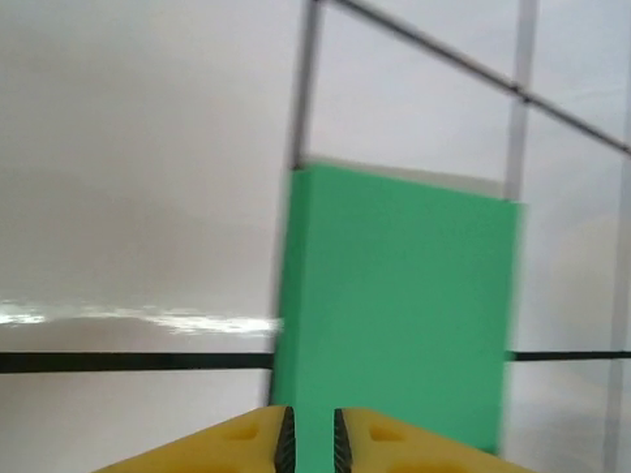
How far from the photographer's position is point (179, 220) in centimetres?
11.6

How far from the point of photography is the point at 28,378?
9.8cm

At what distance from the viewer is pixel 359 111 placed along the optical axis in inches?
5.85

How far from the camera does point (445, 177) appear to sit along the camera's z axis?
0.172m

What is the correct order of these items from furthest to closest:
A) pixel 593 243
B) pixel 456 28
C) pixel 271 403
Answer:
pixel 593 243 > pixel 456 28 > pixel 271 403

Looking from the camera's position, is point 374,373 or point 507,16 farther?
point 507,16

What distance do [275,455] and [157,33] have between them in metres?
0.091

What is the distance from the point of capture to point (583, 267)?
0.753 ft

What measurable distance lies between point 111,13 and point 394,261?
0.318ft

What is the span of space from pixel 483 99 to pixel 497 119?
0.034 feet

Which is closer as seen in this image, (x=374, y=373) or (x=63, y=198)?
(x=63, y=198)

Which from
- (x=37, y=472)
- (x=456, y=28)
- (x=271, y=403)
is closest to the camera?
(x=37, y=472)

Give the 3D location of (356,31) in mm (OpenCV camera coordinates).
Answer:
(12, -59, 148)

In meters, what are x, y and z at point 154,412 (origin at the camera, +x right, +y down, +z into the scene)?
(-0.036, 0.039, 0.113)

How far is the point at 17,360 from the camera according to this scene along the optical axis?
0.097 meters

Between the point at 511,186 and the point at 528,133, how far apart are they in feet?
0.079

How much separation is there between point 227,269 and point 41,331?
0.042m

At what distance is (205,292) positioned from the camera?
120mm

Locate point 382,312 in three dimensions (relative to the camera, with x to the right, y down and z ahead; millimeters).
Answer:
(20, 22, 151)

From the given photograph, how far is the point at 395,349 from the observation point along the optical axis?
0.154 m

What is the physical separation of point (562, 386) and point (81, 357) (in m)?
0.196

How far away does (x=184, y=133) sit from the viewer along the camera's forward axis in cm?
11.7

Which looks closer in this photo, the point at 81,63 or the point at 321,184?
the point at 81,63
